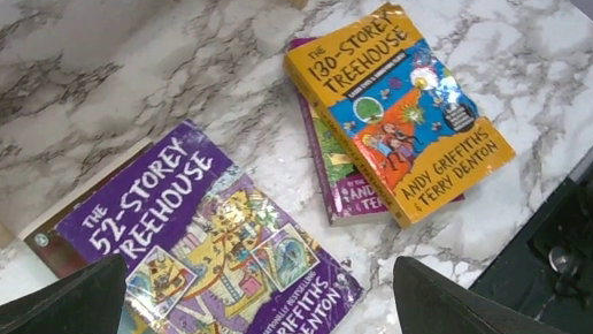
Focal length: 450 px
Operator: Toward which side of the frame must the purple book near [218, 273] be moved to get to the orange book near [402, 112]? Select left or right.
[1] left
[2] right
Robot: [2] right
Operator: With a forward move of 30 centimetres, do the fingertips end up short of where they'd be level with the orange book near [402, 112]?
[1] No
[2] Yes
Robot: [1] No
